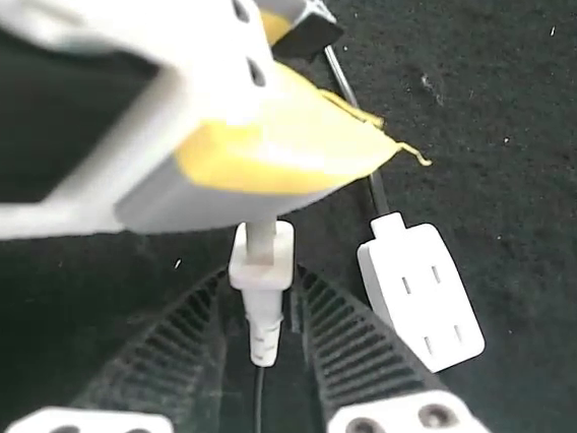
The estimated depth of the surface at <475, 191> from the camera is 19 centimetres.
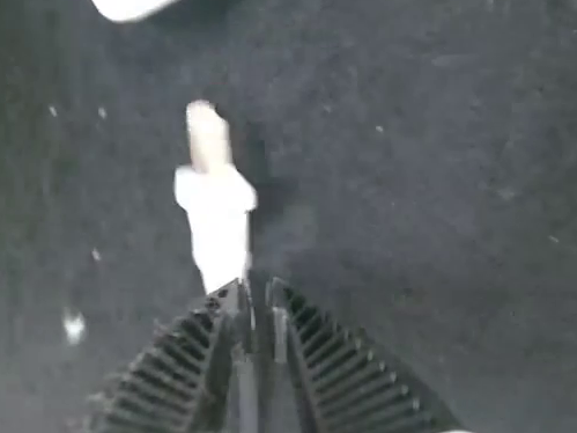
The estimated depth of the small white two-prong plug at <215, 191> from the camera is 13 centimetres.
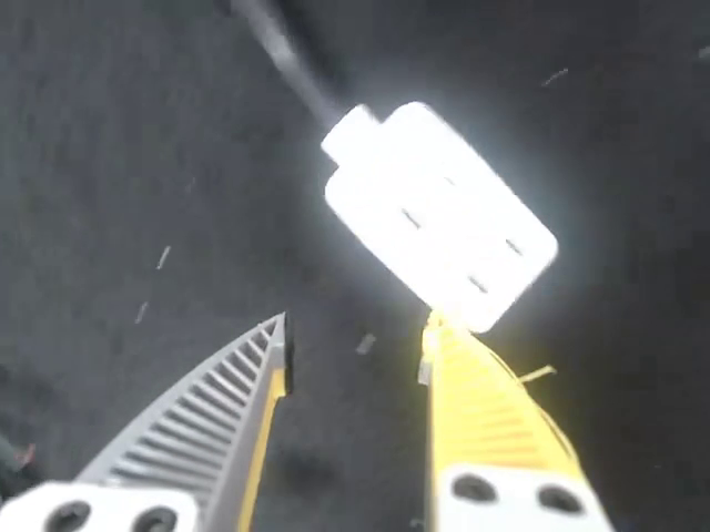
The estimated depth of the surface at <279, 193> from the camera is 14 centimetres.
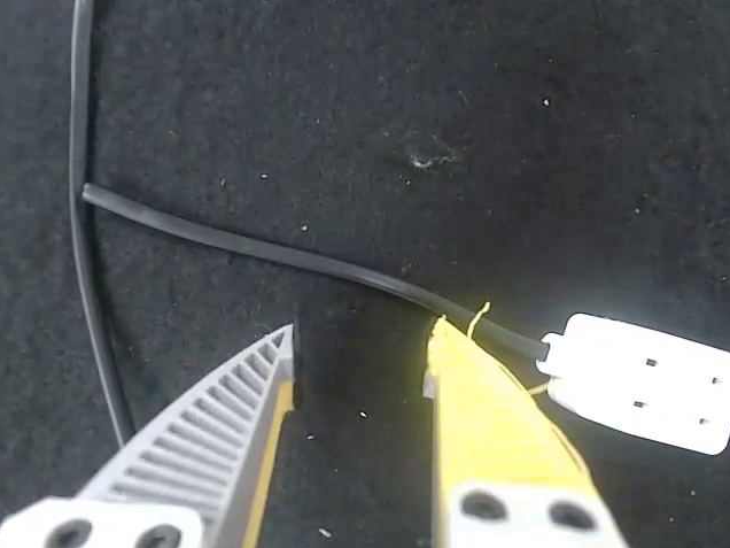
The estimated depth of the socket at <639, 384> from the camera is 14 centimetres.
